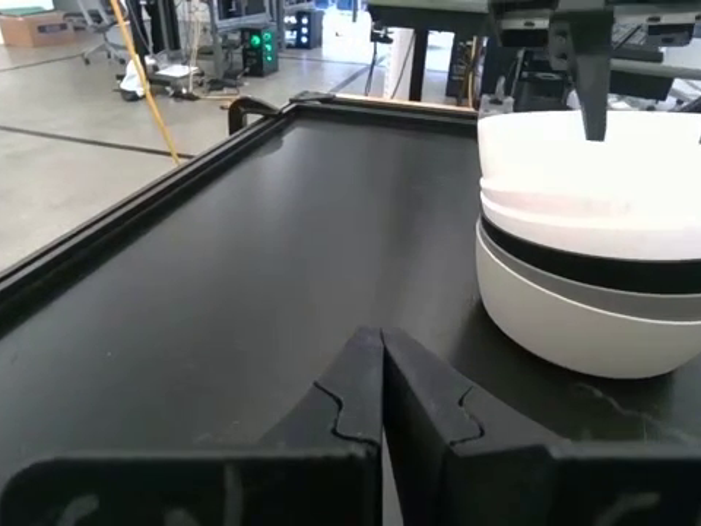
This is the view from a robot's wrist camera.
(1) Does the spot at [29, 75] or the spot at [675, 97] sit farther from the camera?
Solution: spot at [29, 75]
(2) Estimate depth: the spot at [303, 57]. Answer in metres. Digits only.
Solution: 5.42
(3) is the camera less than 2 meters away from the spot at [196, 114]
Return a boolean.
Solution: false
